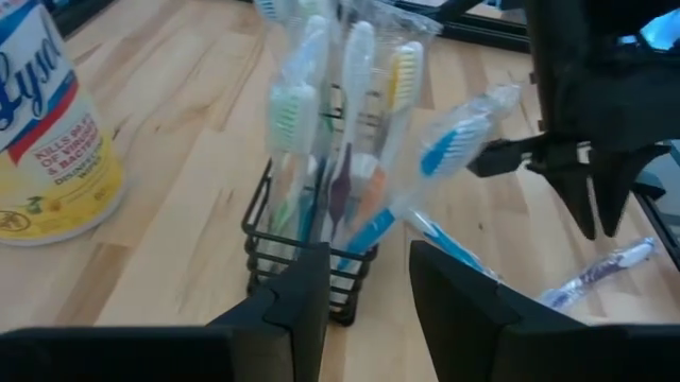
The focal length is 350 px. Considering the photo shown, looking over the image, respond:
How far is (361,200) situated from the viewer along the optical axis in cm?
18.2

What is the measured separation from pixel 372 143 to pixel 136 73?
38.2cm

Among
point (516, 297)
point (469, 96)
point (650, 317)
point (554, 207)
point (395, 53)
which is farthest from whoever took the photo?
point (469, 96)

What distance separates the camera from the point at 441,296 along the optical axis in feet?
0.266

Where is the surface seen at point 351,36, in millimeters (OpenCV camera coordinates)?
(4, -68, 148)

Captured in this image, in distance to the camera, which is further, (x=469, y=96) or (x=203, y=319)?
(x=469, y=96)

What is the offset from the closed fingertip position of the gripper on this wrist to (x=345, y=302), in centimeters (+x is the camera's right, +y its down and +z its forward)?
(-0.8, 5.5, 12.5)

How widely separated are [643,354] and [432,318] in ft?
0.177

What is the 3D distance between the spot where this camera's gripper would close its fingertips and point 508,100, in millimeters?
67

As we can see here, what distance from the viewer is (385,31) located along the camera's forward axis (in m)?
0.145

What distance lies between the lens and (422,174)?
0.133m

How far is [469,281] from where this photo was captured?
2.98 inches

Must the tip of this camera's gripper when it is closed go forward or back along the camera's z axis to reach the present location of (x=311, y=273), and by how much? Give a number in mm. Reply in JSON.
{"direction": "back", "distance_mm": 29}

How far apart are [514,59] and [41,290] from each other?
26.31 inches

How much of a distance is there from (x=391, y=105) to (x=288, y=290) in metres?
0.110

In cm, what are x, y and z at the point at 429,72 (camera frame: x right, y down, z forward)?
(12.9, -18.0, 50.7)

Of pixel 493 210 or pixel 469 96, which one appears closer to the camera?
pixel 493 210

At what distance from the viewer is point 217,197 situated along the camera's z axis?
1.041 feet

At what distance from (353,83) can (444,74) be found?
0.407 m

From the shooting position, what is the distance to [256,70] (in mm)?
453

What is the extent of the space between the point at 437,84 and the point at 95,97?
429mm

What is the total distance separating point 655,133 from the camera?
0.203 metres

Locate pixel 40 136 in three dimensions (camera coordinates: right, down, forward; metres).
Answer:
(-0.186, -0.036, 0.210)

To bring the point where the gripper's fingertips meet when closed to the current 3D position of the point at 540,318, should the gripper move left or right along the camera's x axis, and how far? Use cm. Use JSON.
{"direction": "right", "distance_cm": 2.5}

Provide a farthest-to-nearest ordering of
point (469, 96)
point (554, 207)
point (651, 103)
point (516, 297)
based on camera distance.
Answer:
point (469, 96)
point (554, 207)
point (651, 103)
point (516, 297)

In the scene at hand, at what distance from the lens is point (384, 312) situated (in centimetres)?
26.8
